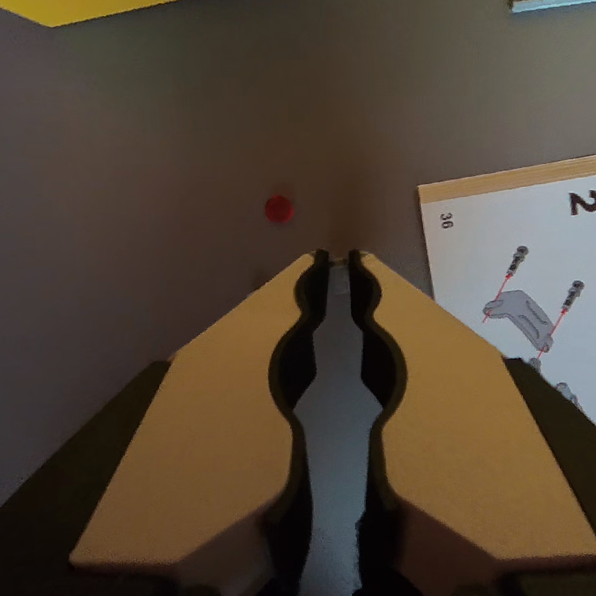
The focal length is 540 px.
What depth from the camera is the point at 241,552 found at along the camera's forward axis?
0.223ft

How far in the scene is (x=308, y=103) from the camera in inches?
6.12

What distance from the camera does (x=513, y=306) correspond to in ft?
0.472

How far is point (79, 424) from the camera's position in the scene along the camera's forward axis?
184 millimetres

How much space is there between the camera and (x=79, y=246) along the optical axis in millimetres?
178

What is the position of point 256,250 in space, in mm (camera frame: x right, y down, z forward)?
(-12, -14, 163)

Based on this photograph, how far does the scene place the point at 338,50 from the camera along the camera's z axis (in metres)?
0.152

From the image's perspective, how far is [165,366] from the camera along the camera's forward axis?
0.097m

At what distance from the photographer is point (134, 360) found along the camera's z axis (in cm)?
17.7

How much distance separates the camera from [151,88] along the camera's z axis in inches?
6.59

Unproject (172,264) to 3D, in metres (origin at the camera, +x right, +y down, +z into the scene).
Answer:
(-0.038, -0.010, 0.171)

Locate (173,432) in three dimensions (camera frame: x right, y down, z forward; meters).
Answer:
(-0.018, 0.020, 0.083)
